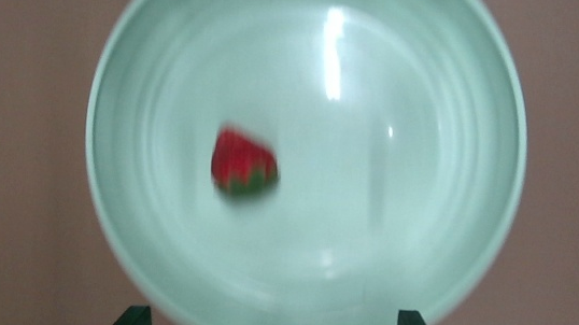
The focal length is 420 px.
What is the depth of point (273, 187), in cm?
20.8
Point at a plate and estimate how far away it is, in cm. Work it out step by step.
Position in the image: (470, 52)
Opposite edges: (86, 139), (526, 139)
Span in pixels = 526 - 86 = 440 px
Actual span ≈ 19.9 cm
Depth = focal length · actual span / span in pixels = 420 · 19.9 / 440 = 19.0 cm
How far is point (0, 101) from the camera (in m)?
0.220
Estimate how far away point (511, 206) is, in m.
0.187
